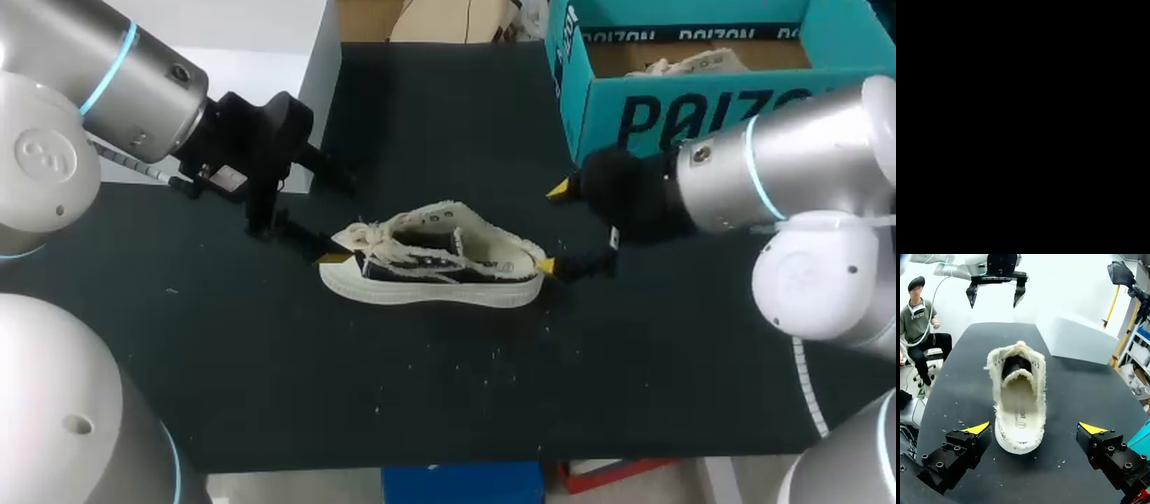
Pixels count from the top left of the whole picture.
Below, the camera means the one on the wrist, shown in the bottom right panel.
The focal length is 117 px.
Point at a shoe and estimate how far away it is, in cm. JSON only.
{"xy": [1019, 399], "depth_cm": 19.3}
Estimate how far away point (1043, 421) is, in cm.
15.8
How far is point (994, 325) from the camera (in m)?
0.561
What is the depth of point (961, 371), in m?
0.261
